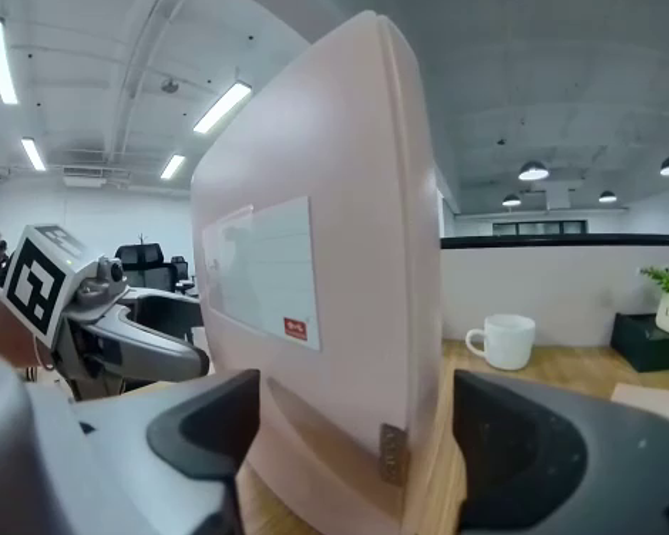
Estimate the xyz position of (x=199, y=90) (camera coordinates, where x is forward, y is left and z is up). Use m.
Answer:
(2.353, 2.042, 2.589)

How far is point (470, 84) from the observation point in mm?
2224

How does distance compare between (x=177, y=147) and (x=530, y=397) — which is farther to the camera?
(x=177, y=147)

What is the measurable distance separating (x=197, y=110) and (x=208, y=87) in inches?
22.47

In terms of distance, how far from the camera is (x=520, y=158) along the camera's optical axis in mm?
3565

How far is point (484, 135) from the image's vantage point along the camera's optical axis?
10.585 ft

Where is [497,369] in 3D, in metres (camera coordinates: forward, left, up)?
(0.323, -0.310, -0.199)

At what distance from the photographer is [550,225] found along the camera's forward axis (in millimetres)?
3946

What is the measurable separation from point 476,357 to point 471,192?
247.72 inches

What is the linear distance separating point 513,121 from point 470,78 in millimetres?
1365

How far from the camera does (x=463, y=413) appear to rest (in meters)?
0.062

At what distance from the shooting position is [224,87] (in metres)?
2.420

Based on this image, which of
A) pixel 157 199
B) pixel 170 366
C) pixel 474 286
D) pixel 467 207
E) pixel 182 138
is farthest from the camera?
pixel 467 207

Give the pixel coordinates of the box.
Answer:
[323,332]

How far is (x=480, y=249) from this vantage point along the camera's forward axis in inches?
17.13

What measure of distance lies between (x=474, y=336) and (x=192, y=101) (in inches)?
170.44

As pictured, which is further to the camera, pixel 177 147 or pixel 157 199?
pixel 157 199

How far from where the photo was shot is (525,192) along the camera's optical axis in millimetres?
4238
